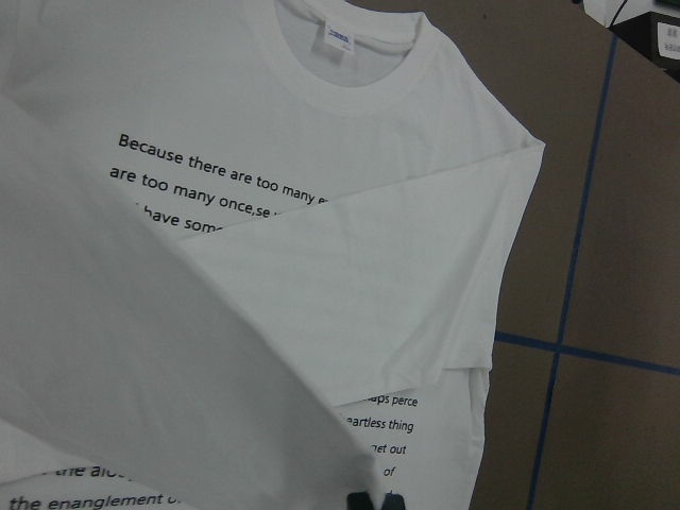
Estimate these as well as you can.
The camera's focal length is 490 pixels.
1. Is the spot at pixel (644, 383) more than 90 cm from where the picture was taken?
No.
2. I'm wondering how far the spot at pixel (543, 168) is from the spot at pixel (428, 157). Tell me briefly.
Roughly 17.1 cm in a straight line.
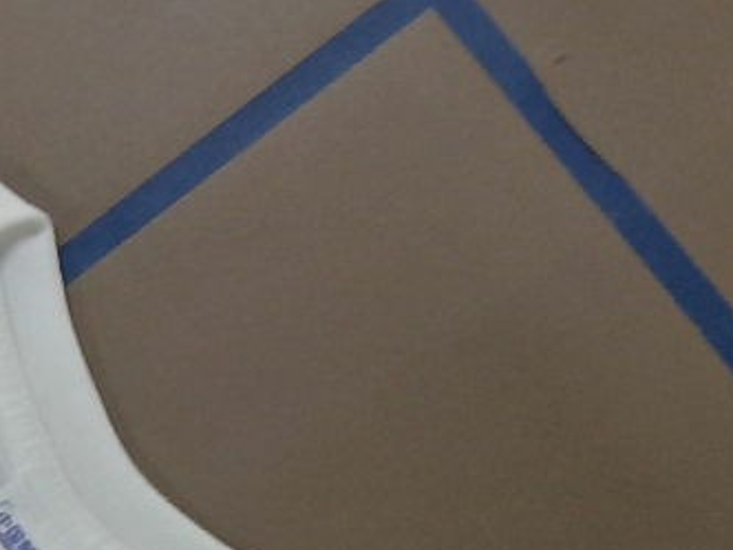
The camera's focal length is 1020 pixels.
3. Is the spot at pixel (383, 294) more than 50 cm from where the picture was taken?
No.
4. I'm wondering how far the spot at pixel (553, 155) is from the spot at pixel (91, 347). Tell me briefly.
Roughly 13.2 cm in a straight line.
